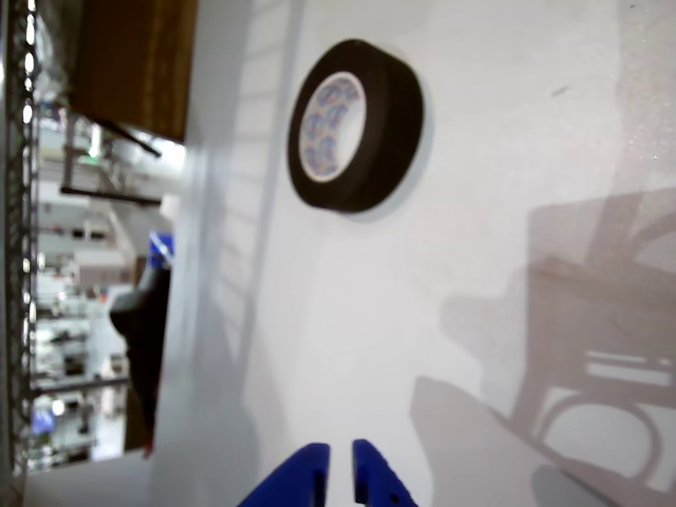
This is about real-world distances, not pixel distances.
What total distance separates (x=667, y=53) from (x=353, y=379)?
0.443 ft

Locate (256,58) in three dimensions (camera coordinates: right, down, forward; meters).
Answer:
(-0.047, -0.118, 0.217)

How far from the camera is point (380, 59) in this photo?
0.374ft

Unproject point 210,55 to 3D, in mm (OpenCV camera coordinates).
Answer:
(-96, -156, 283)

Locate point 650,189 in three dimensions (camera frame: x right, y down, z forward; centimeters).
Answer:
(6.4, -1.4, 7.4)

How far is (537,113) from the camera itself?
0.09 meters

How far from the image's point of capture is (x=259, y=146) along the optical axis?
21.8 cm

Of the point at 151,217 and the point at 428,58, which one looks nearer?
the point at 428,58

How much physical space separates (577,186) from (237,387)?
23.4cm

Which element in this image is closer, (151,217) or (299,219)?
(299,219)

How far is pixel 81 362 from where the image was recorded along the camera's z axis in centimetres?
294.0

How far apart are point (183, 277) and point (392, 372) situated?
0.29 metres

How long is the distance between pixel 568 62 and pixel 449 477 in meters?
0.12

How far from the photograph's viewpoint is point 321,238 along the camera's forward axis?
0.551 ft

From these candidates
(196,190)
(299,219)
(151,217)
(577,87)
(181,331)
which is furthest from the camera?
(151,217)

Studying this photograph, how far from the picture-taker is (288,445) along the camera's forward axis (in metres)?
0.19

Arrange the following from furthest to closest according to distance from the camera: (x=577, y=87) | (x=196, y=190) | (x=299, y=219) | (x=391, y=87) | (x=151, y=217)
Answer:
(x=151, y=217)
(x=196, y=190)
(x=299, y=219)
(x=391, y=87)
(x=577, y=87)

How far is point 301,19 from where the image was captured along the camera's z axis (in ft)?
0.58

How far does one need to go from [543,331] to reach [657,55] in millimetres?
64

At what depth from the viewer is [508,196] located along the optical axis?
9.8 cm

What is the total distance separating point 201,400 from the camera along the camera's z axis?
317 mm

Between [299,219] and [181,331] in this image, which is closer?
[299,219]

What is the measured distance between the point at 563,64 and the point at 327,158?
8.5cm
